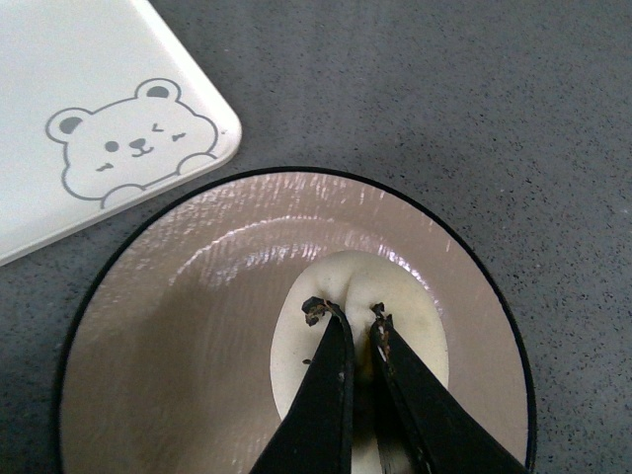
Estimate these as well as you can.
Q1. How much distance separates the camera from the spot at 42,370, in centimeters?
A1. 21.2 cm.

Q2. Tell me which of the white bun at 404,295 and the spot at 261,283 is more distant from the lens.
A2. The spot at 261,283.

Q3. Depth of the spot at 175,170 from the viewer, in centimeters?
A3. 28.4 cm.

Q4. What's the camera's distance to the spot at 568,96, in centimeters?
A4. 37.9 cm.

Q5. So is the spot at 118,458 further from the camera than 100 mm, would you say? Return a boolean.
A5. True

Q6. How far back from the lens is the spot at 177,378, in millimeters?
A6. 197 mm.

